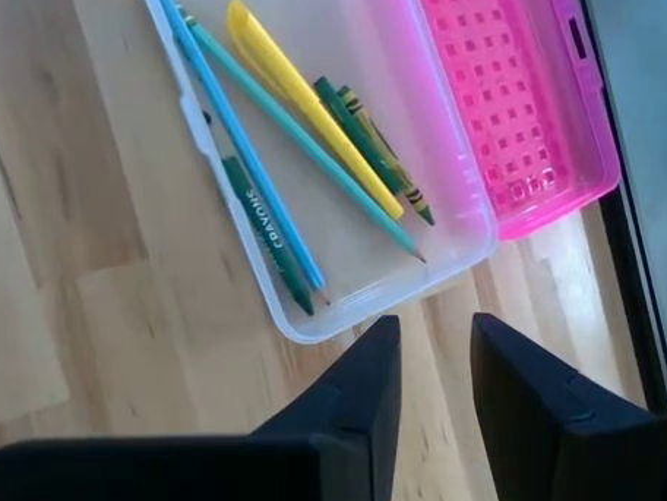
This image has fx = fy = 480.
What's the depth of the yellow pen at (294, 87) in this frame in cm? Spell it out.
Twenty-five centimetres.

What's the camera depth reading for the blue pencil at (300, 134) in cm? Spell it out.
Twenty-six centimetres.

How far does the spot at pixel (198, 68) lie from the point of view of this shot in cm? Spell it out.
Twenty-four centimetres.

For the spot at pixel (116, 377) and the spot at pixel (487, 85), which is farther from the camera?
The spot at pixel (487, 85).

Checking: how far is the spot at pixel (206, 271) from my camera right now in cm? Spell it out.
Twenty-four centimetres.

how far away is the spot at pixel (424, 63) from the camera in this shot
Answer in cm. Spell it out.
Twenty-six centimetres.

